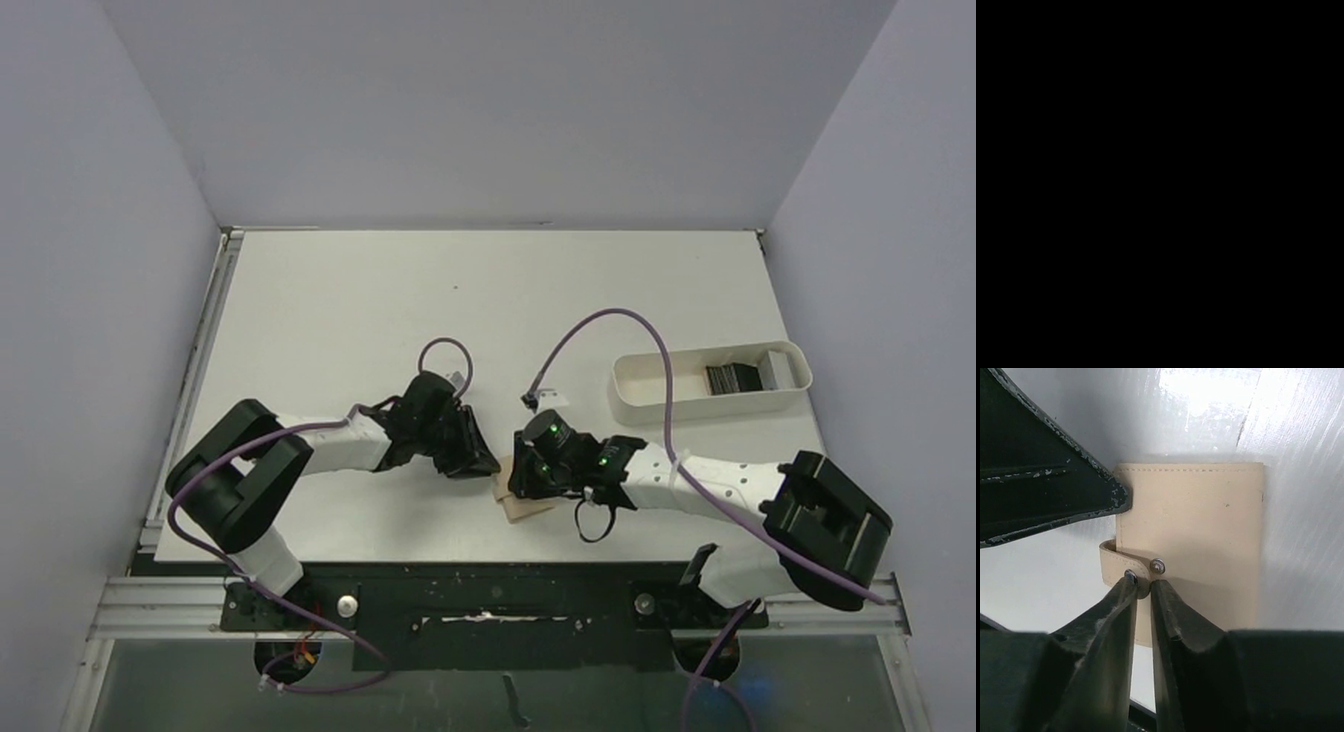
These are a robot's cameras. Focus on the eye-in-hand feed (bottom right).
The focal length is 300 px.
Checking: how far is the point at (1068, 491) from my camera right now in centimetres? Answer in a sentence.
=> In this image, the depth of the point at (1068, 491) is roughly 13.4 cm.
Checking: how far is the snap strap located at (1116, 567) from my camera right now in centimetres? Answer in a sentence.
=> In this image, the depth of the snap strap located at (1116, 567) is roughly 16.7 cm.
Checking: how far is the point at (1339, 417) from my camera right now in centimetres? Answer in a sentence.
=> In this image, the depth of the point at (1339, 417) is roughly 13.1 cm.
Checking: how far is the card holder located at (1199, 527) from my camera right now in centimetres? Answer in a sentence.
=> In this image, the depth of the card holder located at (1199, 527) is roughly 14.8 cm.
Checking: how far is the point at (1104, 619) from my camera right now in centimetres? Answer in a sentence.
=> In this image, the depth of the point at (1104, 619) is roughly 9.0 cm.
